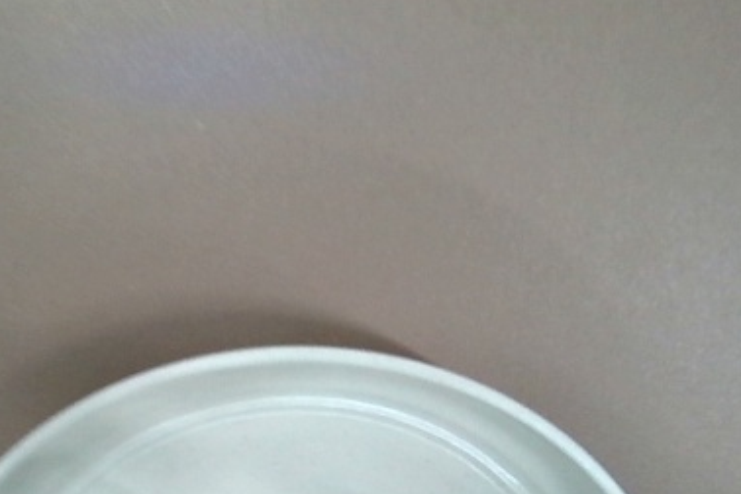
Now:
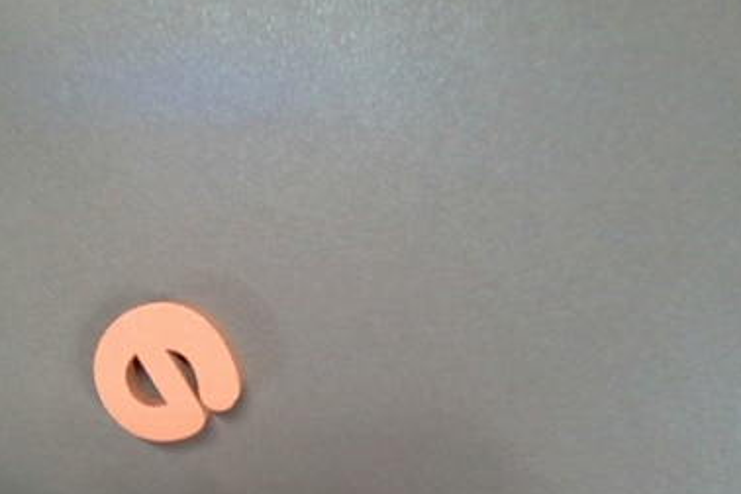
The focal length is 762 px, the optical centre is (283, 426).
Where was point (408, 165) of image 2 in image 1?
out of view
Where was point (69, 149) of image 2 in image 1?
out of view
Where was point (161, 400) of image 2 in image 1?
out of view
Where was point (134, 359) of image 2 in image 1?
out of view
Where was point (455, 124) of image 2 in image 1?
out of view
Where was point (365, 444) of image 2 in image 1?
out of view
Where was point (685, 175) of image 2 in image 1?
out of view
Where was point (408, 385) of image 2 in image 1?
out of view
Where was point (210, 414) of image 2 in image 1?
out of view
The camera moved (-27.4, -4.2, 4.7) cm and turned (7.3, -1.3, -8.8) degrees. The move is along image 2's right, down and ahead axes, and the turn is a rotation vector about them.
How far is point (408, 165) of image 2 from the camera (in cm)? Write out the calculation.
Same point in image 1: out of view, so can't triangulate
Depth by eye ≈ 13.8 cm
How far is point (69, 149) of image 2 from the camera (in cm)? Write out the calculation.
Same point in image 1: out of view, so can't triangulate
Depth by eye ≈ 14.1 cm
